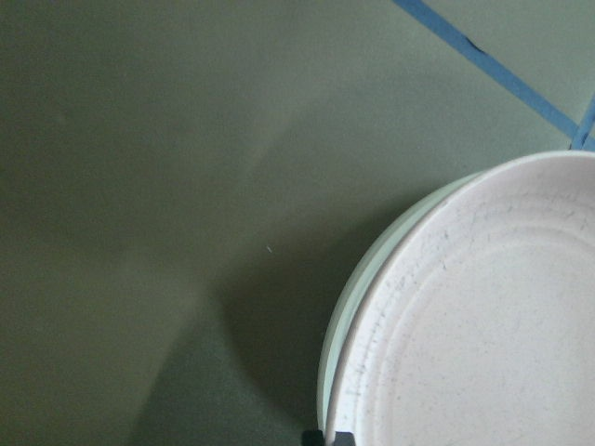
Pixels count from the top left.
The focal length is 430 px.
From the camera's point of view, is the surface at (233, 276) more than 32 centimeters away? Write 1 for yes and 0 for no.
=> 0
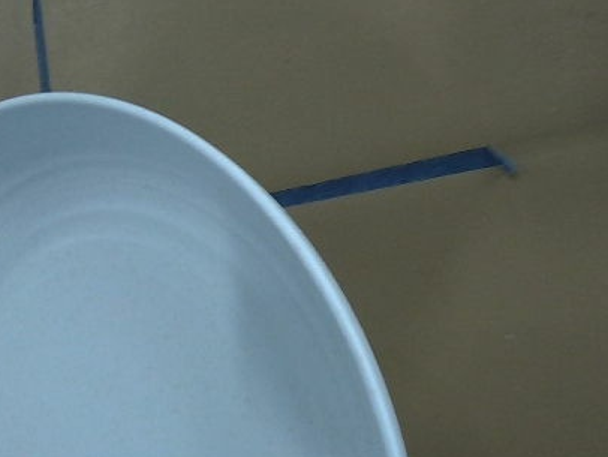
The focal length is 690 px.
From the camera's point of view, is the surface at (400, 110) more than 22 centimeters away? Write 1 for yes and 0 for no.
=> 1
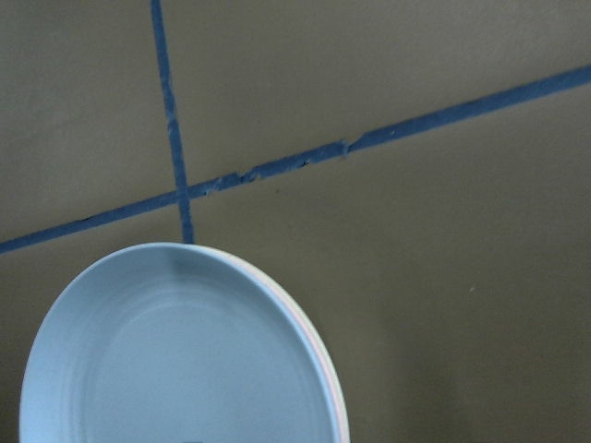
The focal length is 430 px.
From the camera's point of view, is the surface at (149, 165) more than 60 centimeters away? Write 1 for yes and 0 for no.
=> 0
